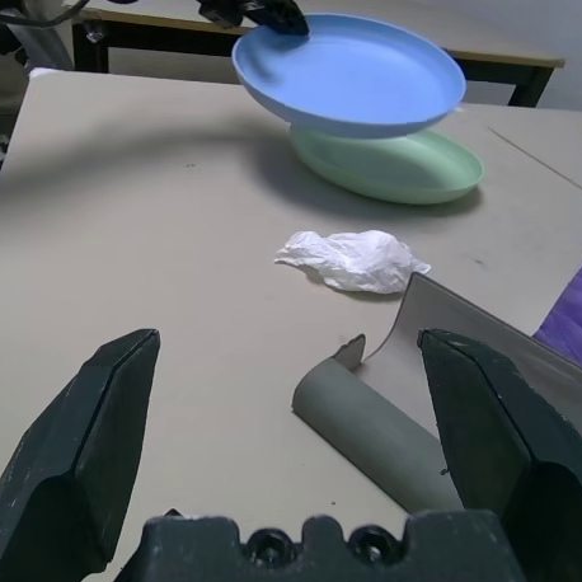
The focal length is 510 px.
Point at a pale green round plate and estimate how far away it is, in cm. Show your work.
Location: (423, 168)
Opposite edges: (305, 163), (483, 168)
Apparent span = √((483 − 305)² + (168 − 163)²) = 178 px
True span ≈ 17.4 cm
Distance = focal length × true span ÷ apparent span = 510 × 17.4 ÷ 178 = 49.9 cm
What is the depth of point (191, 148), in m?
0.473
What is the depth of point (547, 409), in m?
0.086
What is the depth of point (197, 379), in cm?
24.8
